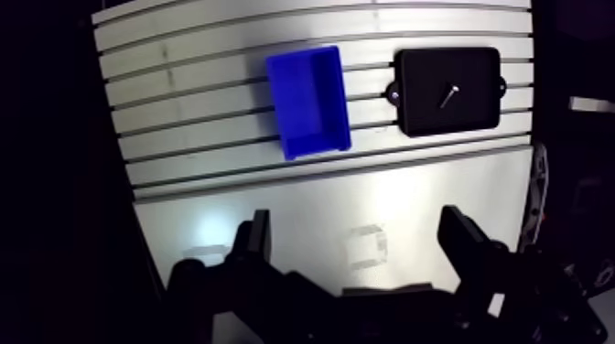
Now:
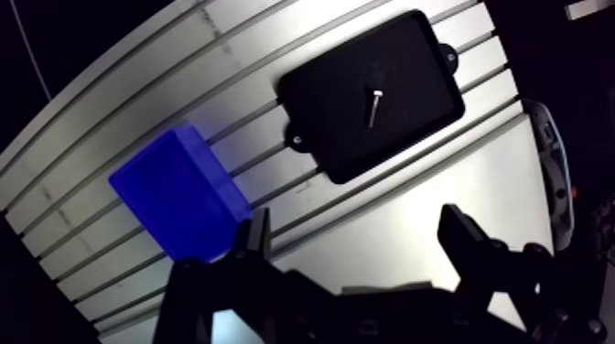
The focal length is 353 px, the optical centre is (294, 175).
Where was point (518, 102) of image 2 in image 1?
[528, 136]
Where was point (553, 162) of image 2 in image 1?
[536, 187]
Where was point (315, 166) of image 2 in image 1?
[395, 118]
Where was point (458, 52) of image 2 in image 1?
[507, 87]
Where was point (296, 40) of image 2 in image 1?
[419, 31]
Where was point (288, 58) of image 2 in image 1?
[410, 40]
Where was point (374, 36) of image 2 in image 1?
[465, 52]
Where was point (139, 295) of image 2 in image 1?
[204, 171]
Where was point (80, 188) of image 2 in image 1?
[203, 60]
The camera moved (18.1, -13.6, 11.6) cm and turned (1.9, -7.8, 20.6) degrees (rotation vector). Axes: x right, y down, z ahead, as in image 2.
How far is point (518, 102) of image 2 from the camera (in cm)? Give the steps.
In image 1: (528, 136)
Lens distortion: too large to triangulate
Estimated depth ≈ 42.3 cm
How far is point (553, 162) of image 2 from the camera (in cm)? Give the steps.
In image 1: (536, 187)
Lens distortion: too large to triangulate
Estimated depth ≈ 43.9 cm
